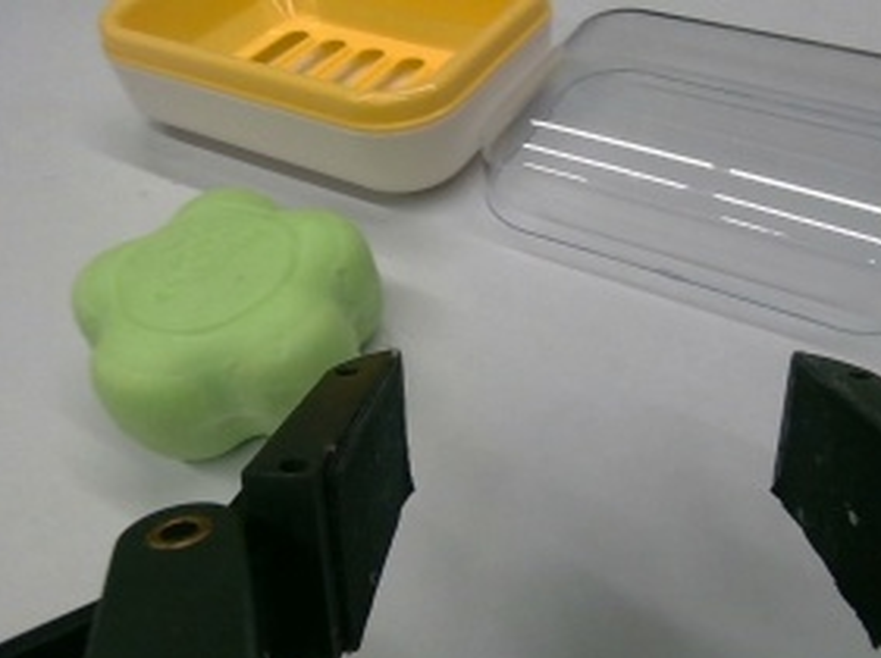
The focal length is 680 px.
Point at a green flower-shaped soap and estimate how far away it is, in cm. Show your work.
Position in the image: (227, 314)
Edges: (97, 396), (362, 239)
Span in pixels = √((362 − 97)² + (396 − 239)²) = 308 px
True span ≈ 6.1 cm
Distance from the camera = focal length × true span ÷ span in pixels = 680 × 6.1 ÷ 308 = 13.5 cm
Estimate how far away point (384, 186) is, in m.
0.198
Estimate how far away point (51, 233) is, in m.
0.207
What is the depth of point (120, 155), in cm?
23.0
